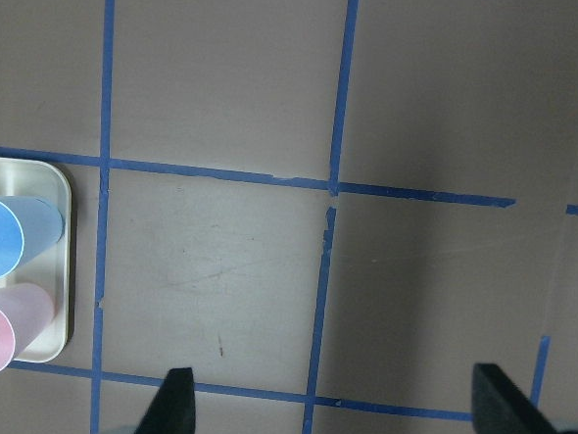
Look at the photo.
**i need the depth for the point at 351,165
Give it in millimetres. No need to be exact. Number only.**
465

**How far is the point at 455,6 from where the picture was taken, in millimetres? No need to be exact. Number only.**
435

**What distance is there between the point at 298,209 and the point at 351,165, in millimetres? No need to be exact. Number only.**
71

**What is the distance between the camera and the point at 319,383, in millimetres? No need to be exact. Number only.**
503

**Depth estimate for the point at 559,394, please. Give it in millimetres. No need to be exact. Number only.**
488

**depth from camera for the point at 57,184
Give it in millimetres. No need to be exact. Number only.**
481

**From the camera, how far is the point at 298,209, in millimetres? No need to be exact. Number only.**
475

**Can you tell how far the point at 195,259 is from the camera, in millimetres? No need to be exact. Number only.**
490

